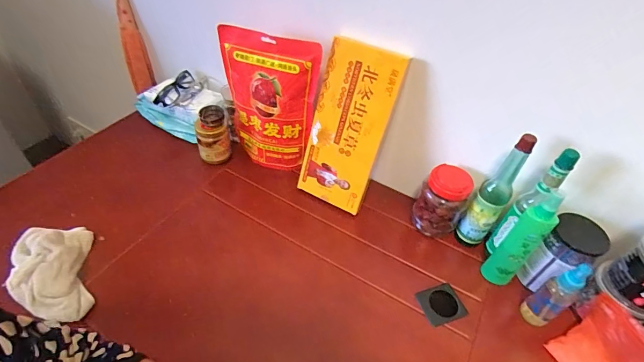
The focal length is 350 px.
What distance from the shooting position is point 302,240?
639mm

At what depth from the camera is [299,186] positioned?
0.716 m

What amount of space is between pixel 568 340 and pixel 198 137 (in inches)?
28.66

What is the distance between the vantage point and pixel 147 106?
32.69 inches

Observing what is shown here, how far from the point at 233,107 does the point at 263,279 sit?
36.7 centimetres

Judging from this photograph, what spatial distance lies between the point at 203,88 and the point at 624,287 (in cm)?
86.5

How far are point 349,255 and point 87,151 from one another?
0.644m

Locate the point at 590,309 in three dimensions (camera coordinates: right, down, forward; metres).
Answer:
(0.402, 0.193, 0.543)

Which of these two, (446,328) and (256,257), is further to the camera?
(256,257)

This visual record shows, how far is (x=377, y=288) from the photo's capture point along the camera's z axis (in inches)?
22.95

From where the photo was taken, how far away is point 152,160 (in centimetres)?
79.4

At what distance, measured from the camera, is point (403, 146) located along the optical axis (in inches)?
27.66

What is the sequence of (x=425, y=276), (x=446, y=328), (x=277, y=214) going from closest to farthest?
(x=446, y=328) → (x=425, y=276) → (x=277, y=214)

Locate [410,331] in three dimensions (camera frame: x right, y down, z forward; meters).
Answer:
(0.133, 0.227, 0.541)

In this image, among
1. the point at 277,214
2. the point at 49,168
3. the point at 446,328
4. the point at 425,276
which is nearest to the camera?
the point at 446,328

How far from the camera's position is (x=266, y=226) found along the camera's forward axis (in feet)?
2.172

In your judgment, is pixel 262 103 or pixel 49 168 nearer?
pixel 262 103

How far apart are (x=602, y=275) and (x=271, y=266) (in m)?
0.513

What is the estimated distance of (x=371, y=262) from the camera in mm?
618

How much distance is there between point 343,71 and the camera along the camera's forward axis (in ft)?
1.975

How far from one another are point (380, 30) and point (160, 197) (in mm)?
545

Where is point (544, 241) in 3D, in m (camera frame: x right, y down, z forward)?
(0.338, 0.092, 0.546)
